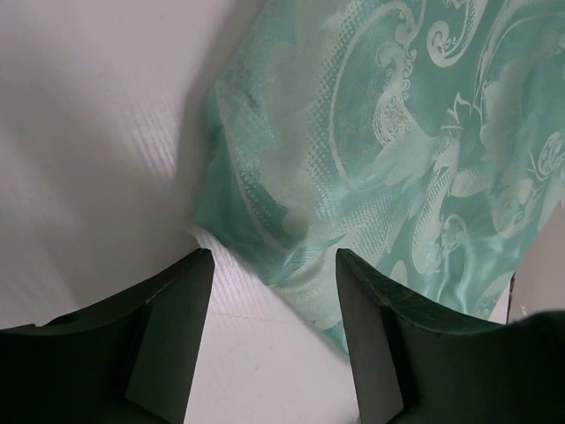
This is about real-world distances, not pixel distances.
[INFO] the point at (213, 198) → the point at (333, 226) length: 61 millimetres.
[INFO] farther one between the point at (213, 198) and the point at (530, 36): The point at (530, 36).
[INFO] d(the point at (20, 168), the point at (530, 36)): 332 millimetres.
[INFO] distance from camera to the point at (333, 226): 162 millimetres.
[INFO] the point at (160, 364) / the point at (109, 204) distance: 62 millimetres.
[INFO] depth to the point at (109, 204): 122 millimetres.
